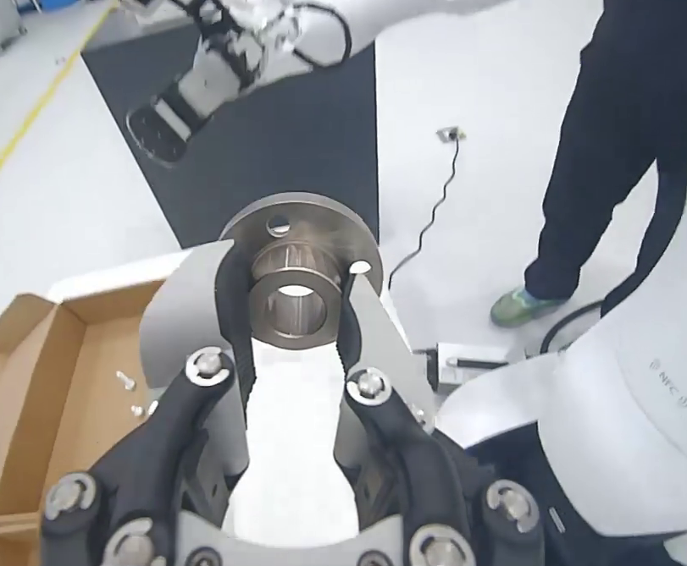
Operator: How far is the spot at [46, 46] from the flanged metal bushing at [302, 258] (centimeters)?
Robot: ~602.7 centimeters
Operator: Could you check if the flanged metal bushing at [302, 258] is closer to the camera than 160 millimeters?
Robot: yes
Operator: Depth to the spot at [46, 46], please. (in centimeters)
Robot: ~420.8 centimeters
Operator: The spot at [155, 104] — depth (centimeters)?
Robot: ~35.4 centimeters
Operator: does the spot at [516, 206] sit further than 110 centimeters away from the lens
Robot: yes
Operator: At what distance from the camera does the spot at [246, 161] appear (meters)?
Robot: ~1.209 meters
